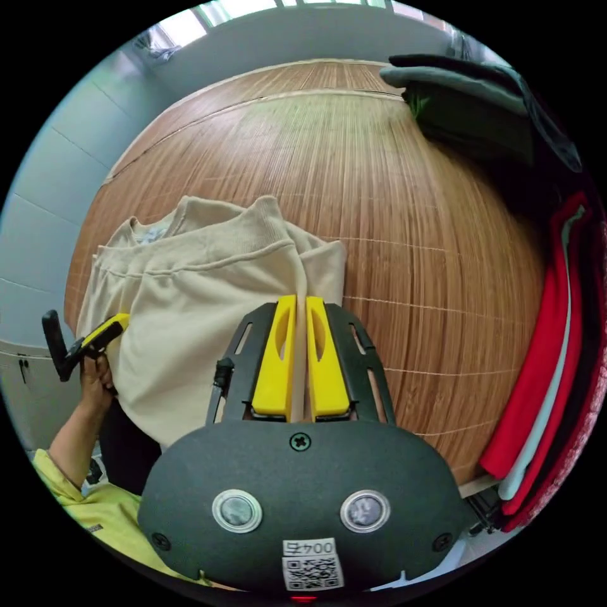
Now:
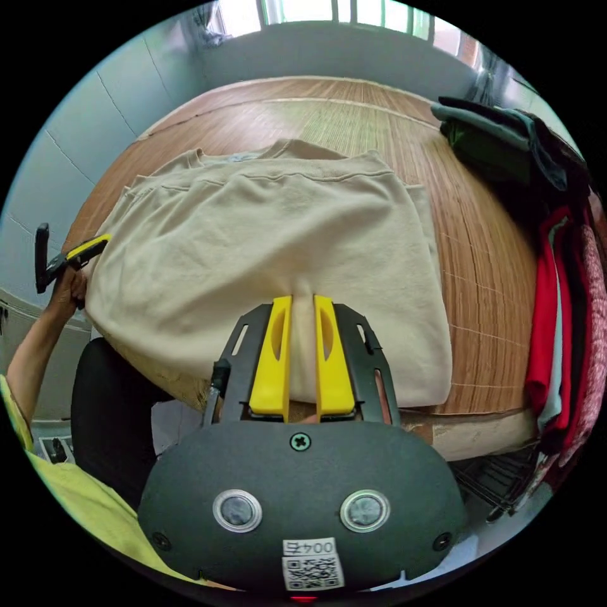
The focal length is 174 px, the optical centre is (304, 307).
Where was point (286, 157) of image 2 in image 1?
[184, 225]
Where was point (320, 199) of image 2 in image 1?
[194, 296]
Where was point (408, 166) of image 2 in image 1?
[331, 179]
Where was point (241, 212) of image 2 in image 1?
[149, 315]
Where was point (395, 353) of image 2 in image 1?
hidden
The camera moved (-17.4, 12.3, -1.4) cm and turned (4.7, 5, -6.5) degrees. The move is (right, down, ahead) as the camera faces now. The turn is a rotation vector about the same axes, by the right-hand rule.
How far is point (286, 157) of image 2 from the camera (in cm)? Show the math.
Same point in image 1: (184, 225)
Lens distortion: too large to triangulate
Depth ≈ 24.3 cm
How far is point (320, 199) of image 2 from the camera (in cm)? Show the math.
Same point in image 1: (194, 296)
Lens distortion: too large to triangulate
Depth ≈ 19.9 cm
